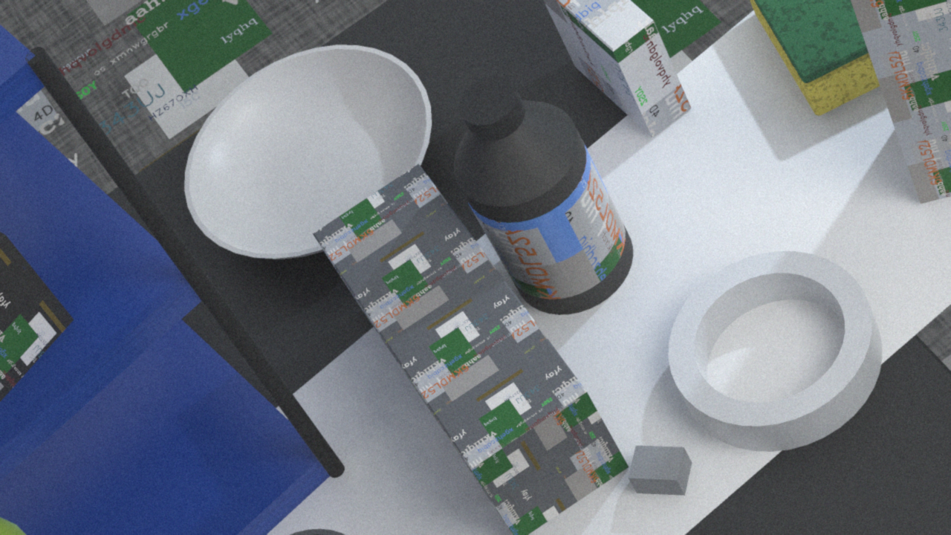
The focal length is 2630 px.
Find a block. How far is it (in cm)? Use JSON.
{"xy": [660, 469], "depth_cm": 128.0}
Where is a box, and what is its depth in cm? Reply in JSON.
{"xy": [472, 352], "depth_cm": 128.6}
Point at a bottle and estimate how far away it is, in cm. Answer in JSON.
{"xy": [540, 200], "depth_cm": 129.9}
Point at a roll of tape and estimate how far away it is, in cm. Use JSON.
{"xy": [799, 409], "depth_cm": 126.2}
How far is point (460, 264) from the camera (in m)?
1.321
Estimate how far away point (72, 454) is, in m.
1.409
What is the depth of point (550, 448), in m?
1.266
